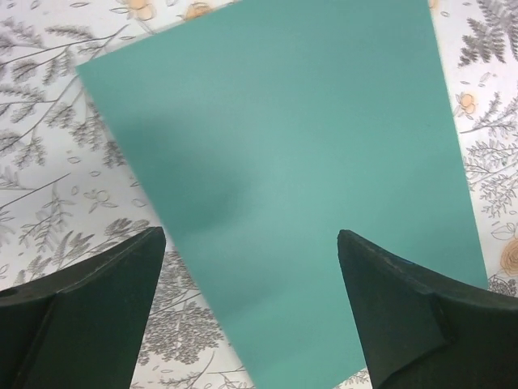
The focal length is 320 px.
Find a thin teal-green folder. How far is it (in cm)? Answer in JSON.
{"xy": [276, 125], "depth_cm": 22.6}
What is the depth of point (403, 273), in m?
0.09
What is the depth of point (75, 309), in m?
0.08
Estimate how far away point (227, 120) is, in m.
0.22
